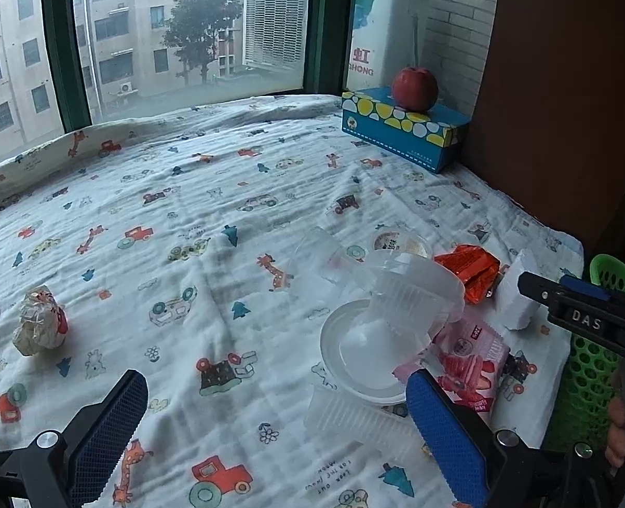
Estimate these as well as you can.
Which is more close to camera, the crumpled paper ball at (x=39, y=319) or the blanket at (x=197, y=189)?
The crumpled paper ball.
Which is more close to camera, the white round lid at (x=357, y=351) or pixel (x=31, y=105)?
The white round lid at (x=357, y=351).
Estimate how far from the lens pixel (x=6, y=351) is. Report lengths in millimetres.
Approx. 191 millimetres.
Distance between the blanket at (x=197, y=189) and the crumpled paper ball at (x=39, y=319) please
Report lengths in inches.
Approx. 10.9 inches.
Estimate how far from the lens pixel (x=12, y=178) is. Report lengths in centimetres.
Approx. 36.2 centimetres.
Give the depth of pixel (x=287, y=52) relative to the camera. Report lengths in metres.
Approx. 0.709 metres.
